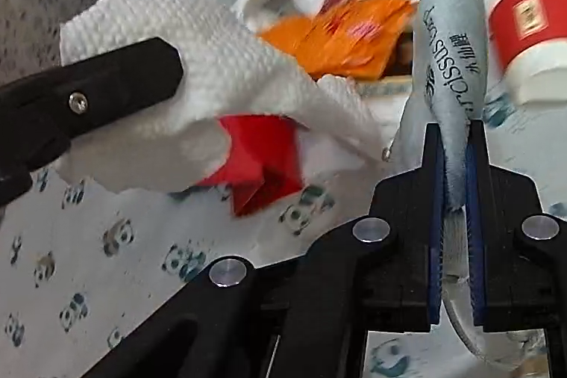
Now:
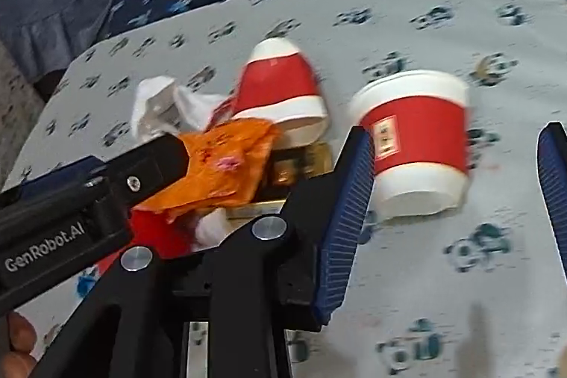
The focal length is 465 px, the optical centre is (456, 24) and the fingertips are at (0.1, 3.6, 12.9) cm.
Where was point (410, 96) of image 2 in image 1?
out of view
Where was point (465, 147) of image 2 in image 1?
out of view
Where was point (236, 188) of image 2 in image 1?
[369, 58]
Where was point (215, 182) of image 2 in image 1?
[349, 48]
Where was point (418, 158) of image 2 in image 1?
[566, 35]
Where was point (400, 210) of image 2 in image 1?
[540, 91]
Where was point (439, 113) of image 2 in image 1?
out of view
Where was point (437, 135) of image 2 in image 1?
out of view
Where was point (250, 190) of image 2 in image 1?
[381, 64]
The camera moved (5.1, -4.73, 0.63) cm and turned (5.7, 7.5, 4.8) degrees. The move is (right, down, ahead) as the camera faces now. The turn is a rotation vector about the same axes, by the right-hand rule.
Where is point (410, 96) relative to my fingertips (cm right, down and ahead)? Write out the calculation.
Same point in image 1: out of view, so can't triangulate
Estimated depth ≈ 28.8 cm
Right of the camera = (x - centre x) · depth / focal length = (410 - 456) · 28.8 / 465 = -2.8 cm
Down from the camera = (y - centre y) · depth / focal length = (96 - 24) · 28.8 / 465 = 4.5 cm
From the fingertips = (right, down, depth) - fingertips = (-2.8, 4.5, 28.8) - (0.1, 3.6, 12.9) = (-2.9, 0.9, 15.9) cm
Would the fingertips close on that exact spot? no
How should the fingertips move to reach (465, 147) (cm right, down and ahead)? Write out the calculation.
Same point in image 1: out of view, so can't triangulate
Estimated depth ≈ 28.3 cm
Right of the camera ≈ 0.6 cm
Down from the camera ≈ 7.7 cm
From the fingertips = (right, down, depth) - fingertips = (0.6, 7.7, 28.3) - (0.1, 3.6, 12.9) = (0.5, 4.1, 15.4) cm
Would the fingertips close on that exact spot? no
